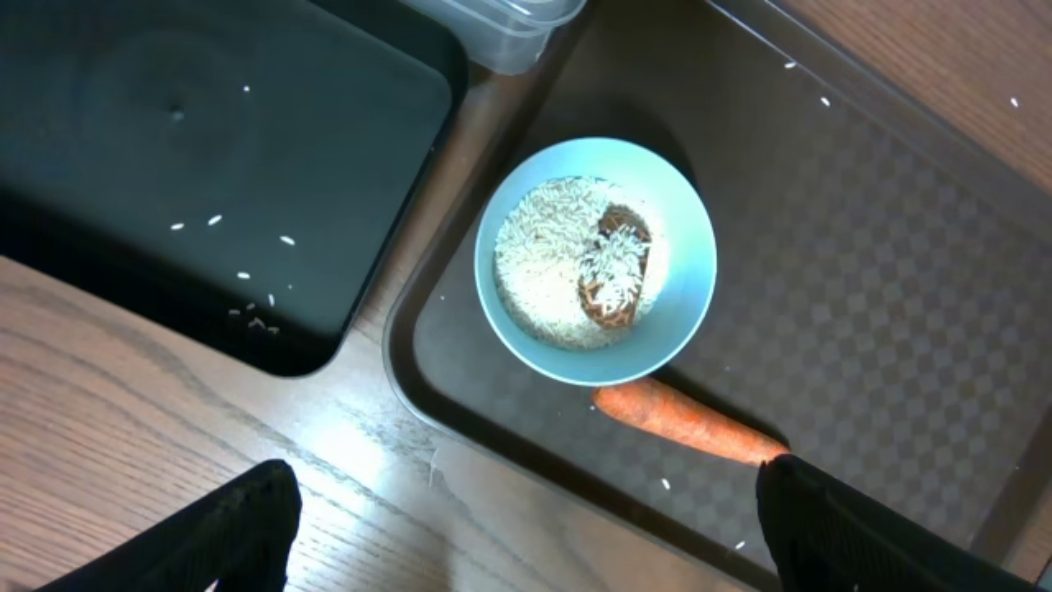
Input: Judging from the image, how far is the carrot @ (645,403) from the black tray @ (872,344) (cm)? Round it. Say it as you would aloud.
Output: sixteen centimetres
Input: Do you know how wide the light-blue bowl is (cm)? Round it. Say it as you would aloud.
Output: twelve centimetres
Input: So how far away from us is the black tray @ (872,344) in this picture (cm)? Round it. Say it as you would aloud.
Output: thirty-three centimetres
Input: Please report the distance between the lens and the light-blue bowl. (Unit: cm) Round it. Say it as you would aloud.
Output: twenty-eight centimetres
